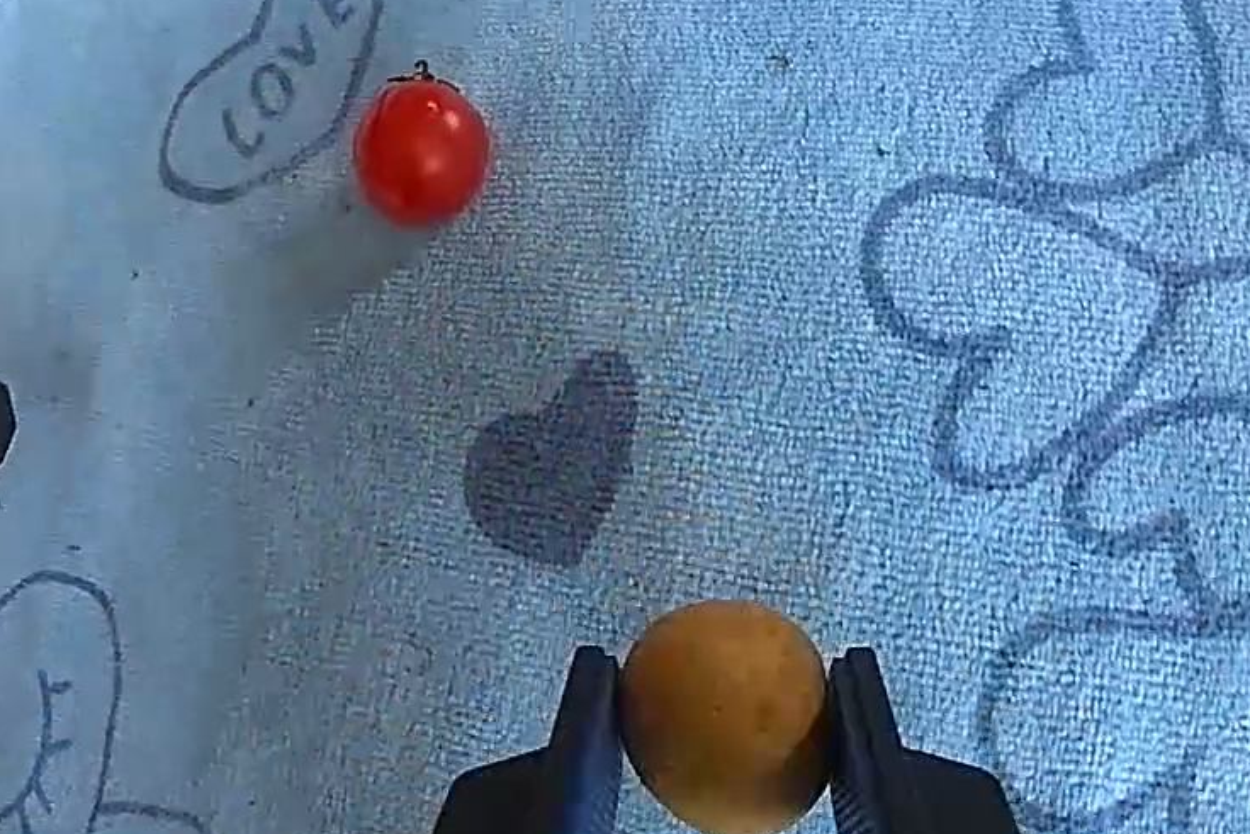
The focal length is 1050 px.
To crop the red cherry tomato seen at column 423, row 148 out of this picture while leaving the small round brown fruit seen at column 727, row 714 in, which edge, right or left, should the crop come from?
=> left
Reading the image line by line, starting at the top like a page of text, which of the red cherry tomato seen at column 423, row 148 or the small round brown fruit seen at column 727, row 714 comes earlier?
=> the red cherry tomato
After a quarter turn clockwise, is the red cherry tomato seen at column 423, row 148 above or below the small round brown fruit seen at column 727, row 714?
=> above
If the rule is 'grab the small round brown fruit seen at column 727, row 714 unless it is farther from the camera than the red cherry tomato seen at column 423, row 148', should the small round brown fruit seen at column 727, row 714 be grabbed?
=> yes
